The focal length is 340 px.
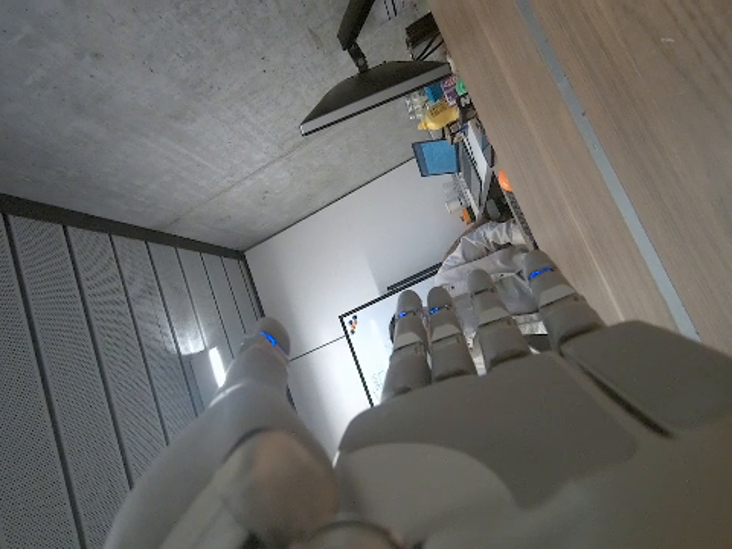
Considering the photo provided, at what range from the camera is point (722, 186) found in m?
0.173

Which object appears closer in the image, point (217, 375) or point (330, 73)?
point (330, 73)

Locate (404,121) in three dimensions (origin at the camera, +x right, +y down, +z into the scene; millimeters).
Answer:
(224, -799, 1969)

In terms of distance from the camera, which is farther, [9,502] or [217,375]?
[217,375]

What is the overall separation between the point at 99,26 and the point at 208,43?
0.275 m

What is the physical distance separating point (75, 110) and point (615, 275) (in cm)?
149.3

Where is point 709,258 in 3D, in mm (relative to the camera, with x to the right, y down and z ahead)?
(202, -8, 196)

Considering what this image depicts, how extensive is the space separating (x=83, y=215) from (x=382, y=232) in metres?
1.644

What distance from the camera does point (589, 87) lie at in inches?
9.79

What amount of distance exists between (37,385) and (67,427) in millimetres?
162

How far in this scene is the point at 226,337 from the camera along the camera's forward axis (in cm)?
206.5

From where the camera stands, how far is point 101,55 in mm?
1008

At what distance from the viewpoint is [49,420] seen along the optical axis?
1.103 metres

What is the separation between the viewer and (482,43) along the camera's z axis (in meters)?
0.420

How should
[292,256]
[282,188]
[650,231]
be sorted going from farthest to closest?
1. [292,256]
2. [282,188]
3. [650,231]

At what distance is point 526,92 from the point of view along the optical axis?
13.82 inches

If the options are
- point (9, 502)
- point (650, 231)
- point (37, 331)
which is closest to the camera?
point (650, 231)

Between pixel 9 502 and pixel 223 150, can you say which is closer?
pixel 9 502

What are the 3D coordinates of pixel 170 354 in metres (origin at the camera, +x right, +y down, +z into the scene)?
(-0.956, 0.363, 1.647)

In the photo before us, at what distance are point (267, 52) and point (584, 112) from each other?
123.7cm

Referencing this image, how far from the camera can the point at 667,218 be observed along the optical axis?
0.720ft

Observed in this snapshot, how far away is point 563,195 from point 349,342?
5.896 ft

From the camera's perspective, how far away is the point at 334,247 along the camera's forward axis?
8.144ft
